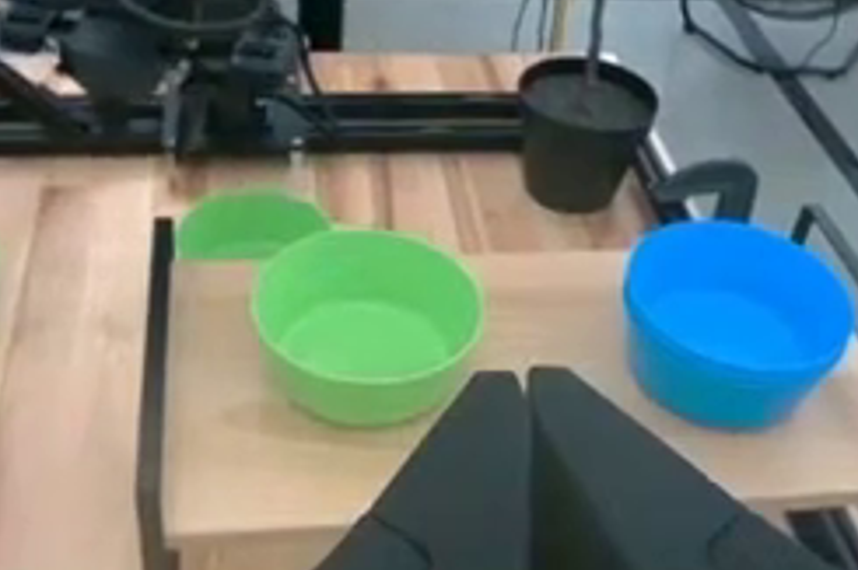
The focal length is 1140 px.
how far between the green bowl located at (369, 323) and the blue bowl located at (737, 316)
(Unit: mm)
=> They're about 202 millimetres apart.
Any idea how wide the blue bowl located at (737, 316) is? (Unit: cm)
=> About 11.7 centimetres, judging by the image.
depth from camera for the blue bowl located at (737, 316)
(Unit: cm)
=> It's 62.6 centimetres away.
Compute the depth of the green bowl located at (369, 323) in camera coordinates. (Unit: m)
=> 0.620 metres or so.
